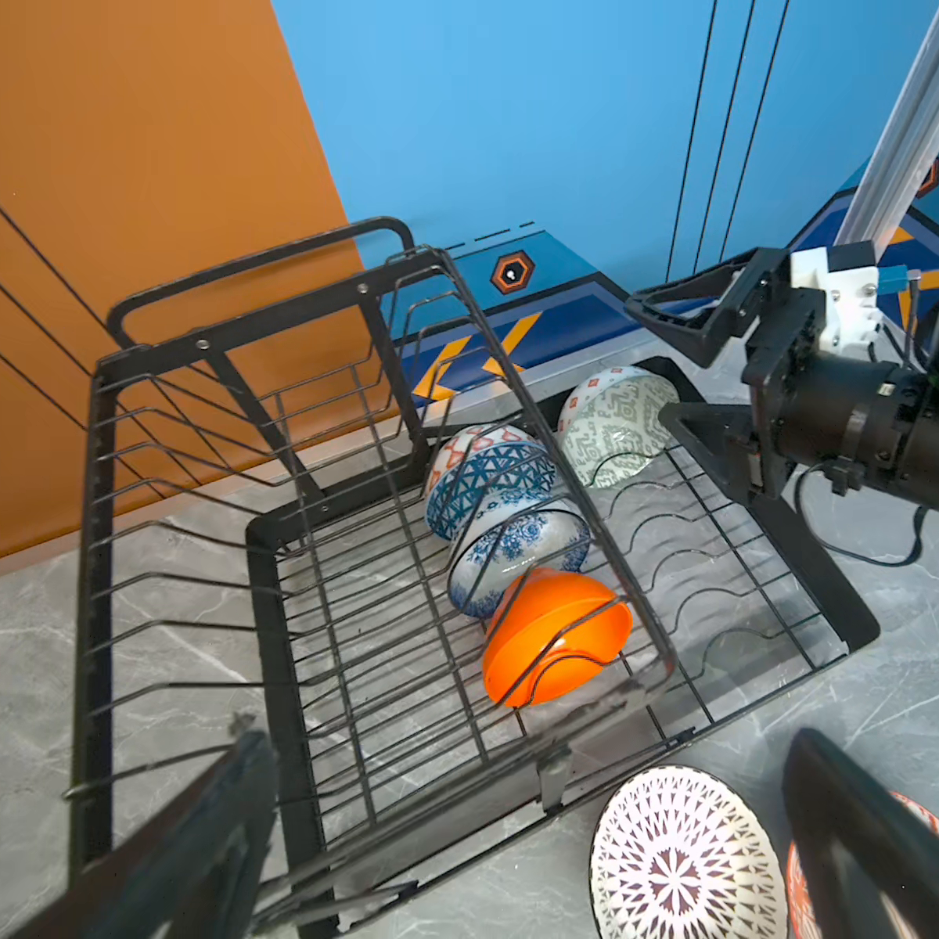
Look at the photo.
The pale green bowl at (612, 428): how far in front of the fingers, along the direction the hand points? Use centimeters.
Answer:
About 36.2 centimeters
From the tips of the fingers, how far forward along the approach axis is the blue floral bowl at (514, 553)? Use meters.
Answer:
About 0.259 meters
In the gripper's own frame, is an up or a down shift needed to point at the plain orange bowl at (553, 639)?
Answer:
Down
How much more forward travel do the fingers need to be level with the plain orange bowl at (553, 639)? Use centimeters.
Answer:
About 20.8 centimeters
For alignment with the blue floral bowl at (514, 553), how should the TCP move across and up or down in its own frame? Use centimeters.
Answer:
Left by 1.0 centimeters; down by 14.4 centimeters
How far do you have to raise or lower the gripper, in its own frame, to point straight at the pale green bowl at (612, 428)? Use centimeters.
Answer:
Down by 9.5 centimeters
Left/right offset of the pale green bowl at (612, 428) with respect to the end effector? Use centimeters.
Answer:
Right by 7.4 centimeters
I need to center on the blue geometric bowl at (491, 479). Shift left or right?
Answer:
Left
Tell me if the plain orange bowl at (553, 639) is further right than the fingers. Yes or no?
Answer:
Yes
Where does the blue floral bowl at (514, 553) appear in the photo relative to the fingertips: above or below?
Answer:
Above
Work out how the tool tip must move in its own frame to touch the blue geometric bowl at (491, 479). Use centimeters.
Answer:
Left by 2.7 centimeters; down by 10.0 centimeters; forward by 28.5 centimeters
